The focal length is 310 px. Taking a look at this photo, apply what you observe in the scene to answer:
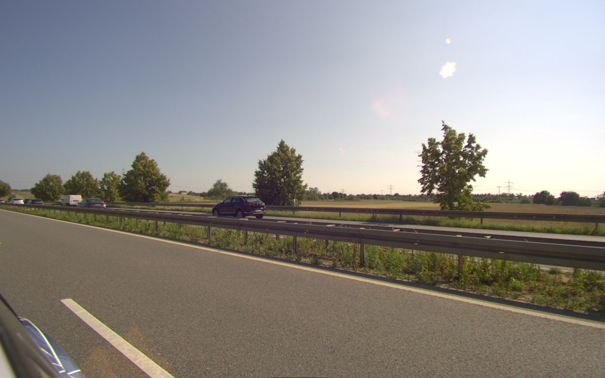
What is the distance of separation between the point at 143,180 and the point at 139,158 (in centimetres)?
320

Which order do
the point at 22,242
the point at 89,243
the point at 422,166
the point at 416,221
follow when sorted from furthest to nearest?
the point at 422,166
the point at 416,221
the point at 22,242
the point at 89,243

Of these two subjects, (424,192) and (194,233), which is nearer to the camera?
(194,233)

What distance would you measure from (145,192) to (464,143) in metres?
42.5

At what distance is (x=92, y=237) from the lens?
38.1ft

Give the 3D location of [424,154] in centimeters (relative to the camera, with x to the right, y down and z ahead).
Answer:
(812, -207, 2010)

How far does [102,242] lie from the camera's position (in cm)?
1022

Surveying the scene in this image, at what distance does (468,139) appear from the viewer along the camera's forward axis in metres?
19.5

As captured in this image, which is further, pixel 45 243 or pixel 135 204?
pixel 135 204

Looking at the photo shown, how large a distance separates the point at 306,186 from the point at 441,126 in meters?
13.7

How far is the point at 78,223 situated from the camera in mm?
18170

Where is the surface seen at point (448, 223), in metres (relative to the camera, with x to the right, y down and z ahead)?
(7.52, 1.71, 15.69)

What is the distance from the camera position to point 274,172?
3179 cm

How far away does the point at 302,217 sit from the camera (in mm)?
21668

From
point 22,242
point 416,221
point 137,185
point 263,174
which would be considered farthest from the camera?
point 137,185

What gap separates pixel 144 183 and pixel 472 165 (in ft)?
148

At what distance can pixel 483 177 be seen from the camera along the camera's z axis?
18.7 m

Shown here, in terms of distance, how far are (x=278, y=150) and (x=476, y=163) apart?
17381 millimetres

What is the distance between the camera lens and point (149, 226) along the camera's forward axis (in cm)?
1466

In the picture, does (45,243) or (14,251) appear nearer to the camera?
(14,251)

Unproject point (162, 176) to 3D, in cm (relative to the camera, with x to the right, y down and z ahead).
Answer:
(-2066, -162, 4783)

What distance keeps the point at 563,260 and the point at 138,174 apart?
50170 mm

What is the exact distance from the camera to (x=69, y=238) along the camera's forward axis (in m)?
11.0
